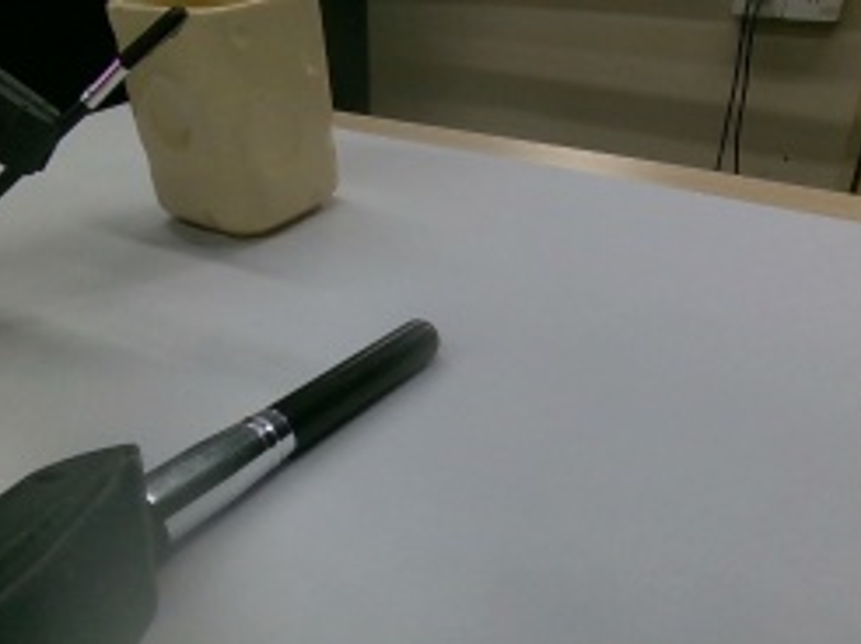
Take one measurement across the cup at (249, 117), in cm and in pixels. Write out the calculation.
Actual size ≈ 9.7 cm
Edges: (134, 117), (330, 117)
Size in the image = 330 - 134 = 196 px
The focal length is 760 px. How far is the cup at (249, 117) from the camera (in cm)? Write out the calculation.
Depth = focal length · actual size / size in the image = 760 · 9.7 / 196 = 37.6 cm
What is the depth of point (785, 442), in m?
0.25
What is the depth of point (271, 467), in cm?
23.9
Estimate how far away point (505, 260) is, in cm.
36.5
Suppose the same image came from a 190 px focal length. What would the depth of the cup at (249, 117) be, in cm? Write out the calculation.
Depth = focal length · actual size / size in the image = 190 · 9.7 / 196 = 9.4 cm
